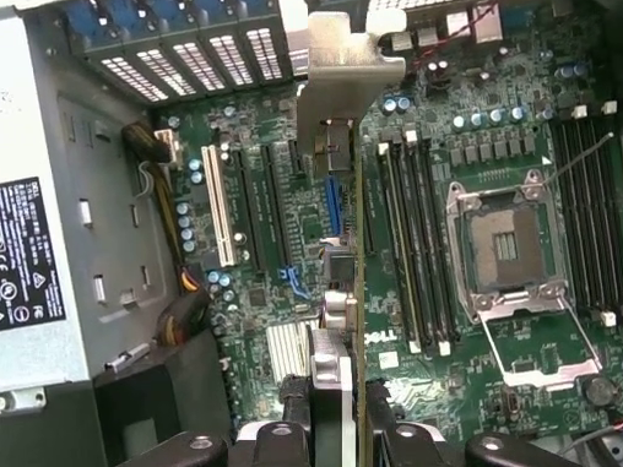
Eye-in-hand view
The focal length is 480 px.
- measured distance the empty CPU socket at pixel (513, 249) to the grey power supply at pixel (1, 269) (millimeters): 318
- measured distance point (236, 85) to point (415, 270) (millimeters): 185
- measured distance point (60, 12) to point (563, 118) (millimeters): 321
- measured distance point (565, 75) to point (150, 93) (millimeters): 296
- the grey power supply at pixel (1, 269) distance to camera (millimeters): 215
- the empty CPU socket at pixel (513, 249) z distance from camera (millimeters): 351
